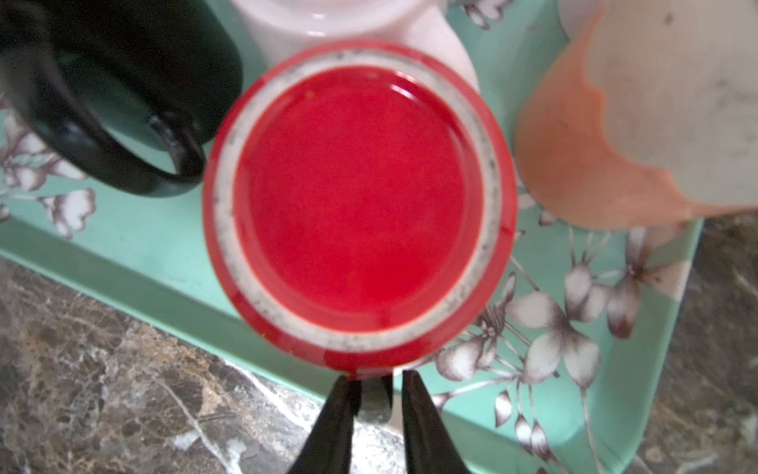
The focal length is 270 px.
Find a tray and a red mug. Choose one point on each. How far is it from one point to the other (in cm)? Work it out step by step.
Tray: at (122, 245), depth ≈ 15.4 cm
Red mug: at (317, 247), depth ≈ 6.4 cm
Difference across the image ≈ 13.4 cm
Depth difference = 15.4 − 6.4 = 9.0 cm
Straight-line distance = √(difference across the image² + depth difference²) = √(13.4² + 9.0²) = 16.1 cm
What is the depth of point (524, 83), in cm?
15.5
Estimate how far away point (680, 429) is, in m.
0.14
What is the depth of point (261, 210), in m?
0.07
